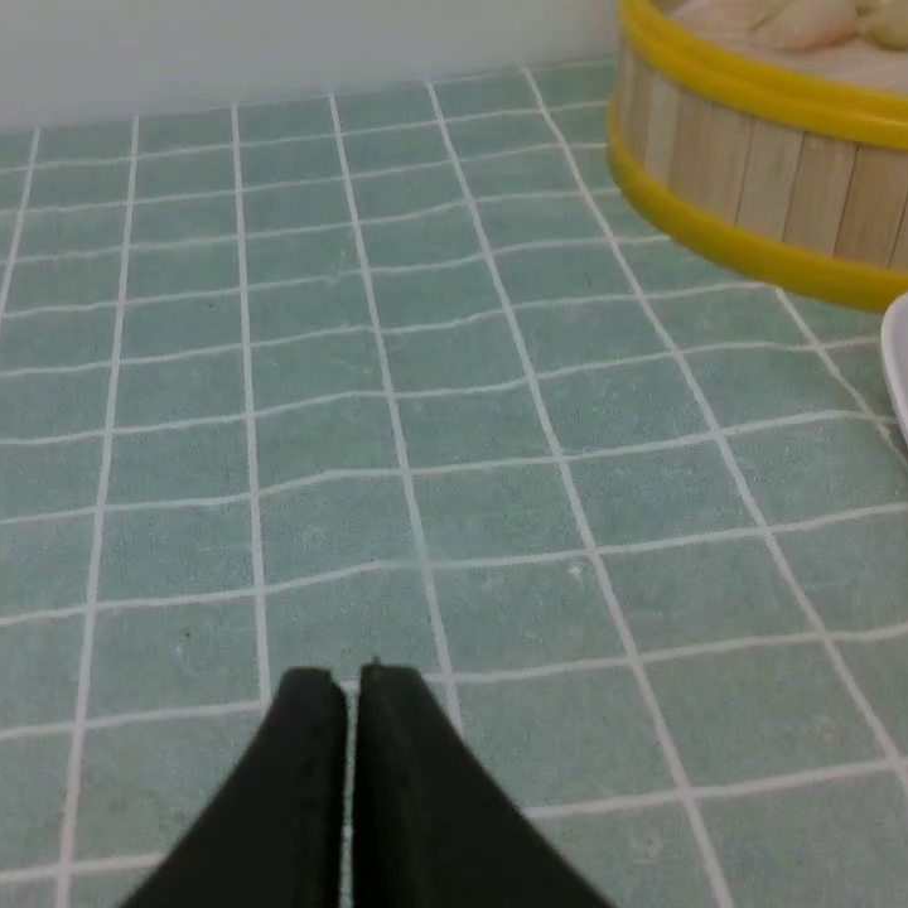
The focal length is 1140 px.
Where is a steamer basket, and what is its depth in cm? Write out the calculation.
Position in the image: (855, 191)
Edges: (837, 300), (883, 91)
Size in the image = √((883 − 837)² + (300 − 91)²) = 214 px
Physical size ≈ 7.3 cm
Distance from the camera = focal length × physical size / size in the image = 1140 × 7.3 / 214 = 38.9 cm
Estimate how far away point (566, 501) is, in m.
0.34
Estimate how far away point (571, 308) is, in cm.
40.9
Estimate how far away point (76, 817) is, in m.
0.27
